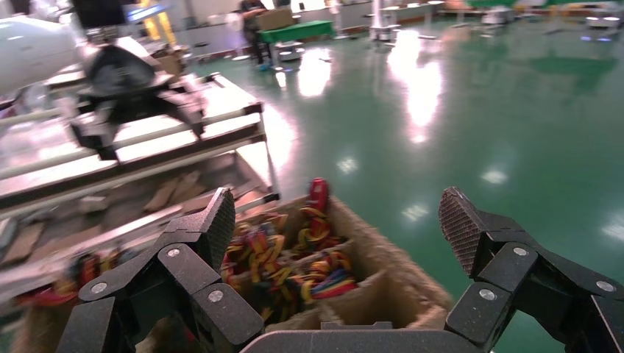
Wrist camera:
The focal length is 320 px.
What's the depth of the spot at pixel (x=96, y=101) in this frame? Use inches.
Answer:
The camera sees the spot at pixel (x=96, y=101) at a depth of 12.7 in.
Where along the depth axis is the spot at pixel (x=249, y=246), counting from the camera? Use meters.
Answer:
Measured from the camera, the spot at pixel (x=249, y=246) is 0.402 m away.
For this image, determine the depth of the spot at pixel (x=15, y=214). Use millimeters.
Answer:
Looking through the camera, the spot at pixel (x=15, y=214) is about 916 mm away.
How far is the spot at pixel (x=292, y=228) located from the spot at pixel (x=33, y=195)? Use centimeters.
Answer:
distance from the spot at pixel (x=292, y=228) to the spot at pixel (x=33, y=195) is roughly 90.1 cm
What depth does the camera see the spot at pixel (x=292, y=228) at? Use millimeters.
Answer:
The spot at pixel (x=292, y=228) appears at a camera distance of 487 mm.
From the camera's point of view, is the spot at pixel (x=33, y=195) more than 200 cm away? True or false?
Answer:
False
